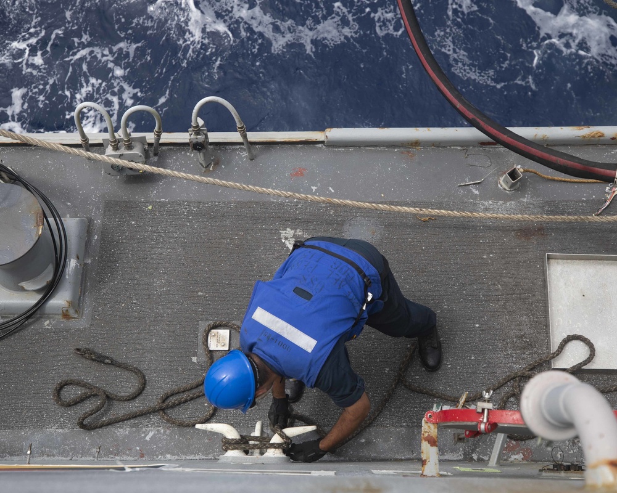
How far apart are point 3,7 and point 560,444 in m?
5.97

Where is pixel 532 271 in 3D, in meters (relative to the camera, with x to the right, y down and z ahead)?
(1.34, 0.15, 3.26)

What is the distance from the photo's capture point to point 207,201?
3445 millimetres

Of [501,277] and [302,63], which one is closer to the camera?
[501,277]

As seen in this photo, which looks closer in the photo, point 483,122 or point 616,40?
point 483,122

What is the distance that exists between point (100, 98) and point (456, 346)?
12.5 feet

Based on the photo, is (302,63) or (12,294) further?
(302,63)

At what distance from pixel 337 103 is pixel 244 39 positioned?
1.11m

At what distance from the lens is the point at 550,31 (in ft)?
16.9

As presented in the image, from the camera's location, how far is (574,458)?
284 centimetres

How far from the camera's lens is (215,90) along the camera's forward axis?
5.04 metres

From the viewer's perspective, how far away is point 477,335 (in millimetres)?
3145

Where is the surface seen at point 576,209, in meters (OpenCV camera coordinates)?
(1.66, -0.23, 3.37)

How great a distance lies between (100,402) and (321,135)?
2063 millimetres

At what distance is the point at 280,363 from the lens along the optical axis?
2.37 m

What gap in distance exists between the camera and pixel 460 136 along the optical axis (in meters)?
3.46

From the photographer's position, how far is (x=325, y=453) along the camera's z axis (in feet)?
9.07

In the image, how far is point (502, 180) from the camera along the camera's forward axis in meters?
3.40

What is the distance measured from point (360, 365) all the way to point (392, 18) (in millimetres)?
3691

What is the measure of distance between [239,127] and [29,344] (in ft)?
5.73

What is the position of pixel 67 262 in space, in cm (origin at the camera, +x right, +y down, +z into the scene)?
(-141, 9, 321)
